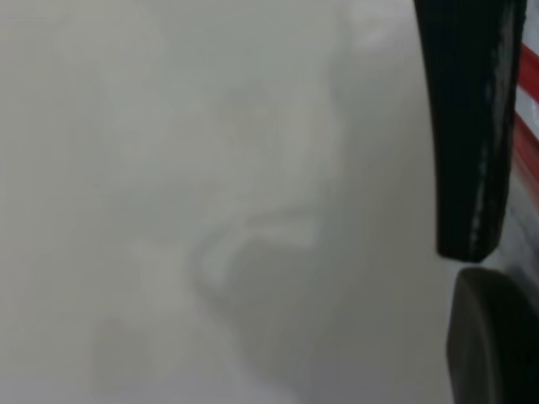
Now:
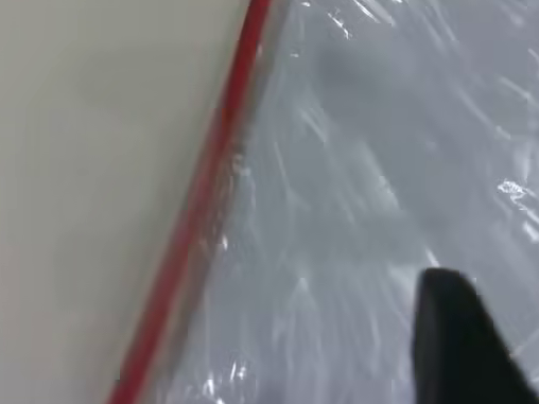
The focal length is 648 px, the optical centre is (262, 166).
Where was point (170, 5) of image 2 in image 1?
[66, 364]
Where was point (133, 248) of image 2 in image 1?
out of view
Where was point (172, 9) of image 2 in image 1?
[69, 367]
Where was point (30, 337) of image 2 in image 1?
out of view
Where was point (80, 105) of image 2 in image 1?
out of view
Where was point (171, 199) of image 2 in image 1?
out of view
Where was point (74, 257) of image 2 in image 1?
out of view
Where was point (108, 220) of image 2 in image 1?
out of view
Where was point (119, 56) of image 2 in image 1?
out of view
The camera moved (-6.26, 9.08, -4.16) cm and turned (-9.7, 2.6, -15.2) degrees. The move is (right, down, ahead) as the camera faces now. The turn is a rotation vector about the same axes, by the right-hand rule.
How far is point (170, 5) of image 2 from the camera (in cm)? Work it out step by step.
In image 1: (66, 364)
Lens distortion: small
With the camera's turn undone = (66, 364) rotated by (9.7, -2.6, 15.2) degrees = (10, 192)
Parallax in y = 192 − 5 = 187 px
Pixels from centre = 192 − 166 = 26 px
Depth = (focal length × move down − pixels from centre × move ahead) ÷ parallax = (648 × 9.08 − 26 × (-4.16)) ÷ 187 = (5883.84 − (-108.16)) ÷ 187 = 5992 ÷ 187 = 32.0 cm
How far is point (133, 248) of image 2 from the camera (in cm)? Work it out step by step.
In image 1: out of view, so can't triangulate
Depth by eye ≈ 26.2 cm
